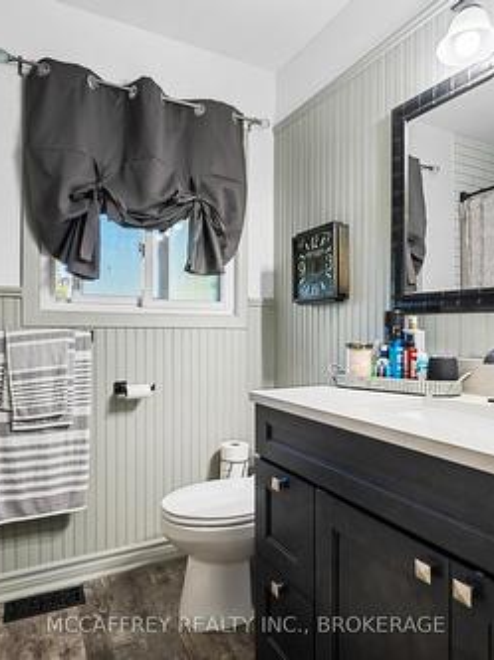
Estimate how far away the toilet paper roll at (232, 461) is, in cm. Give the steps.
Endpoints: (234, 439), (234, 478)
Physical span: about 19.3 cm
Apparent span = 478 - 439 = 39 px
Focal length: about 440 px
Depth = focal length * physical span / apparent span = 440 * 19.3 / 39 = 217.7 cm
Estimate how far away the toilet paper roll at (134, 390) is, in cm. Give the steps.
Endpoints: (112, 388), (155, 391)
Physical span: about 19.3 cm
Apparent span = sqrt((155 - 112)^2 + (391 - 388)^2) = 43 px
Depth = focal length * physical span / apparent span = 440 * 19.3 / 43 = 197.5 cm
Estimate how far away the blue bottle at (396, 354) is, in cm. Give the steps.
Endpoints: (396, 331), (396, 378)
Physical span: about 16.3 cm
Apparent span = 378 - 331 = 47 px
Depth = focal length * physical span / apparent span = 440 * 16.3 / 47 = 152.6 cm
